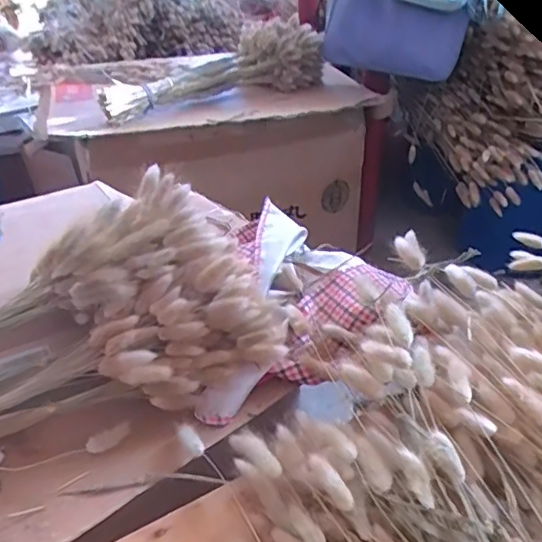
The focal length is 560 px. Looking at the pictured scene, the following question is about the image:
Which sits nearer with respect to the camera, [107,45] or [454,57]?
[454,57]

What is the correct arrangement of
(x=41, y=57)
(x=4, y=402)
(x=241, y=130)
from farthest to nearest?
(x=41, y=57) → (x=241, y=130) → (x=4, y=402)

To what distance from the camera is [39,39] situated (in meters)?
1.33

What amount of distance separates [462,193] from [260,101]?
0.53m

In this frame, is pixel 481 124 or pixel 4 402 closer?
pixel 4 402

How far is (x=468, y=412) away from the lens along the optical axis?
435 millimetres

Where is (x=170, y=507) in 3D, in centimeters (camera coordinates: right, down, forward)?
(-9.2, 21.7, 51.4)

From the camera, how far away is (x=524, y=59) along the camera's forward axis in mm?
1185

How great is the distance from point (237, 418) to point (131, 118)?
2.516 feet

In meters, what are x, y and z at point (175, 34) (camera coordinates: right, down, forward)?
(-0.276, -0.688, 1.626)

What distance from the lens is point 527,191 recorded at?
126.4 centimetres

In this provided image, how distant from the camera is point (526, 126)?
4.144ft

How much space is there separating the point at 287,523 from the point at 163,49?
4.794ft

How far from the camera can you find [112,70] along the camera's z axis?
4.123 feet

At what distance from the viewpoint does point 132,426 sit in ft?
1.77

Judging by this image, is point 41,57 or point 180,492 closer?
point 180,492

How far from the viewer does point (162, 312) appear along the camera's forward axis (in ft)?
1.62

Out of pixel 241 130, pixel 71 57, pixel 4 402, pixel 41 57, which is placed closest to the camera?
pixel 4 402

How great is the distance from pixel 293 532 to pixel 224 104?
100.4 cm

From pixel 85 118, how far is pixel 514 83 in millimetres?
930

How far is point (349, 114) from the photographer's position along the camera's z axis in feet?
4.25

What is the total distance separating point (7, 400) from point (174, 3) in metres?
1.44

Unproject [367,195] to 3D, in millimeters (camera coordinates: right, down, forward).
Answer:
(263, -205, 1526)
